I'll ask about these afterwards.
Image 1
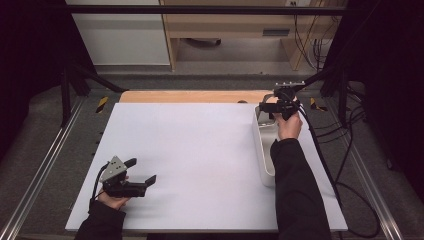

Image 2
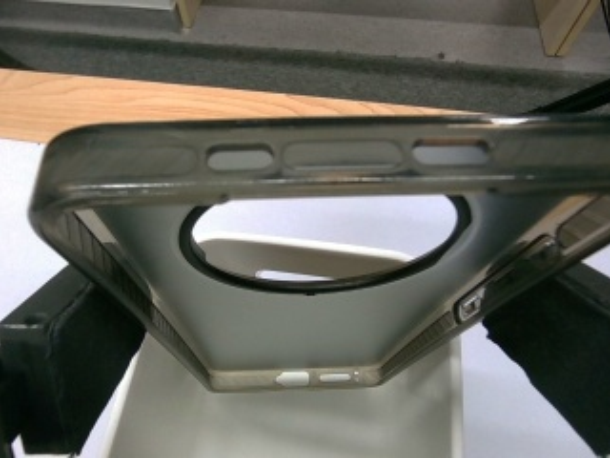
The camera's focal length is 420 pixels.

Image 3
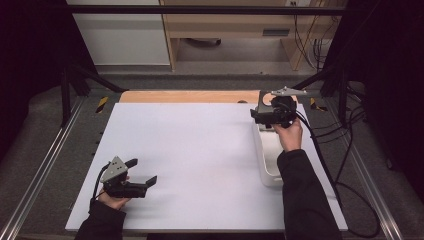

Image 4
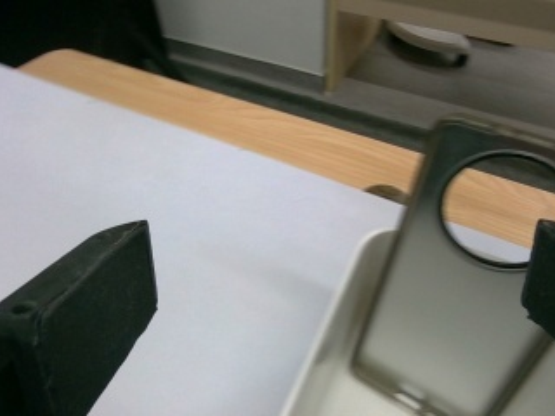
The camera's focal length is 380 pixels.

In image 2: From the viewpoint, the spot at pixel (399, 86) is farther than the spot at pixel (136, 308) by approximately 120 cm.
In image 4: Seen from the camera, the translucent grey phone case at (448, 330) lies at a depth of 18 cm.
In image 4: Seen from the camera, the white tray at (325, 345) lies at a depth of 17 cm.
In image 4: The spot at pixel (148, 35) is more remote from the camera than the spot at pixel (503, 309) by 131 cm.
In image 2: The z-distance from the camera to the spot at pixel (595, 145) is 5 cm.
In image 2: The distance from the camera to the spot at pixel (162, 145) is 5 cm.
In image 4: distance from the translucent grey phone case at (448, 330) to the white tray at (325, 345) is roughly 6 cm
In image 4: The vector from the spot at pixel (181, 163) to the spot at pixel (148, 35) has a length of 132 cm.
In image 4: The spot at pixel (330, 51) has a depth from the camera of 141 cm.
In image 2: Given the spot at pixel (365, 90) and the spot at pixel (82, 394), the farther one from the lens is the spot at pixel (365, 90).
